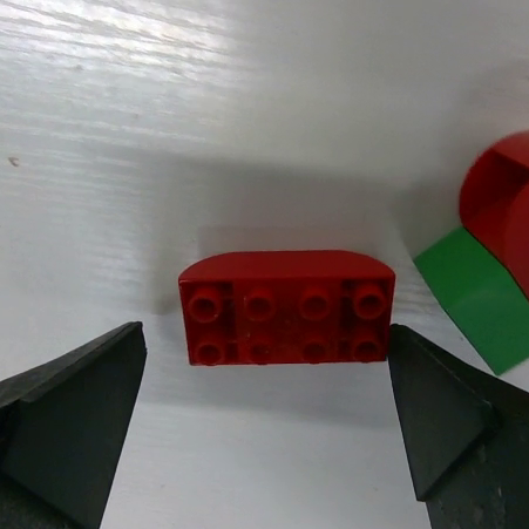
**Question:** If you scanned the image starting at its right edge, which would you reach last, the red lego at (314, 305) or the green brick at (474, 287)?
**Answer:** the red lego

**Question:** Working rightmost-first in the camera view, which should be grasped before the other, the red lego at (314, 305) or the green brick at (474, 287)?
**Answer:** the green brick

